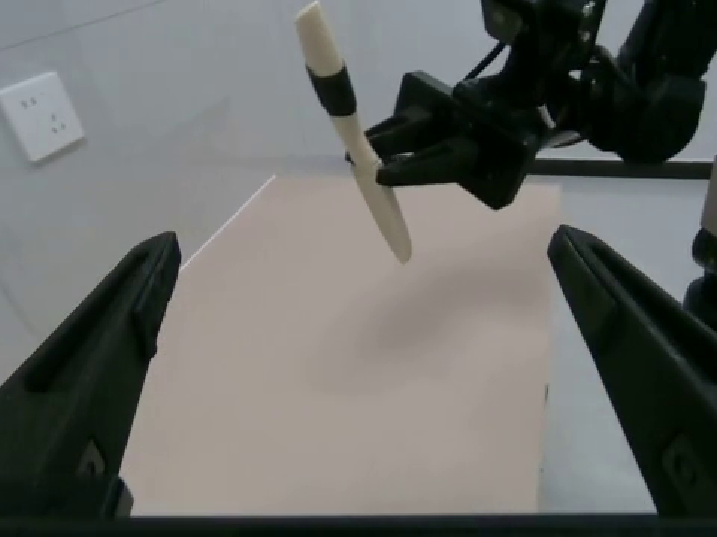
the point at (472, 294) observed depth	688 millimeters
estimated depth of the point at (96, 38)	636 millimeters
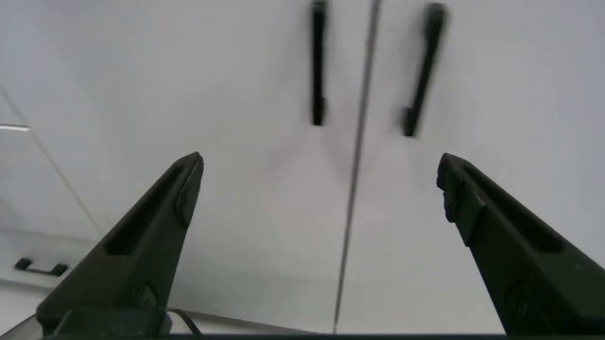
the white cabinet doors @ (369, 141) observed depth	283 millimeters
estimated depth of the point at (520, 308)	76 millimeters
